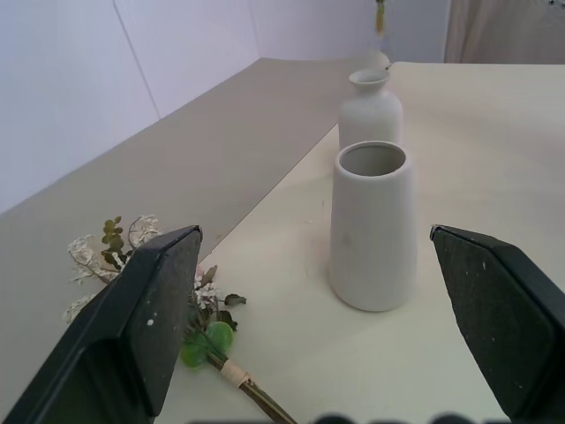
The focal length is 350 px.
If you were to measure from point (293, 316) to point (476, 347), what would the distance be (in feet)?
0.822

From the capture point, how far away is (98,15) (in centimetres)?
59.2

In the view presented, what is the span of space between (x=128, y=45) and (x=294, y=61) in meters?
0.431

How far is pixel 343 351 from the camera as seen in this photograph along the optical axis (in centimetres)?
28.9

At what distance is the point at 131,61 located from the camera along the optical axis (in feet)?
2.173

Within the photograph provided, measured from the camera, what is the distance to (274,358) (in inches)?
11.60

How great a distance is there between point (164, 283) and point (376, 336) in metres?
0.257

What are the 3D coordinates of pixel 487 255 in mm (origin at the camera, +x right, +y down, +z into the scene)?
(45, 9, 76)

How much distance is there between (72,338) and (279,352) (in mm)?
259

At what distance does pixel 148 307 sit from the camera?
0.067 m

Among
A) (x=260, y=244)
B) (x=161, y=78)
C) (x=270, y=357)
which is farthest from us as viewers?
(x=161, y=78)

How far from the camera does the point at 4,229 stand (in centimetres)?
52.5

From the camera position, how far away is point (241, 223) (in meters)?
0.438

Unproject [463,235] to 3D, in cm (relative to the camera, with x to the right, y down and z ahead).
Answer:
(4.7, 0.5, 9.0)

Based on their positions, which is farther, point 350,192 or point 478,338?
point 350,192

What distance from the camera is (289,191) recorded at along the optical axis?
47.5 centimetres

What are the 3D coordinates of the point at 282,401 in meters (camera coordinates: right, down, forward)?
(0.000, 0.143, 0.266)

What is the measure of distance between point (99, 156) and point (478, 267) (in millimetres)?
715

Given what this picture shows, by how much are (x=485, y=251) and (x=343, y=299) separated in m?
0.249

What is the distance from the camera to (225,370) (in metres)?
0.273

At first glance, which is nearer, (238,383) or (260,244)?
(238,383)

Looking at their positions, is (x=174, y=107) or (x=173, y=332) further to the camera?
(x=174, y=107)

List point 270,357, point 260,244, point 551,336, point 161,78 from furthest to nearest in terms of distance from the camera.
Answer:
point 161,78
point 260,244
point 270,357
point 551,336
